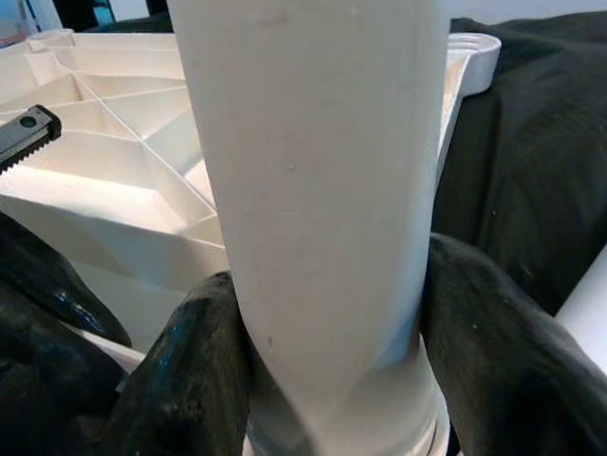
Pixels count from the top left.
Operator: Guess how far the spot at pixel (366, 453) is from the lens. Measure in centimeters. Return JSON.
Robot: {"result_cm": 8.9}
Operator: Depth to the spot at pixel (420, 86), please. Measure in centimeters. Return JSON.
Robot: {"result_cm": 5.9}
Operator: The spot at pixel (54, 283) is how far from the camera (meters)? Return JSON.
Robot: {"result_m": 0.149}
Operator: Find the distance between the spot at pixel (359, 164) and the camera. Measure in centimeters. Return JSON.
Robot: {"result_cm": 6.0}
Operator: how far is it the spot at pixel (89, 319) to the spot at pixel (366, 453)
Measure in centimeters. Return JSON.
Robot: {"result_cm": 10.7}
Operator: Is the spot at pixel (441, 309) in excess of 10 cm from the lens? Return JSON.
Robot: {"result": false}
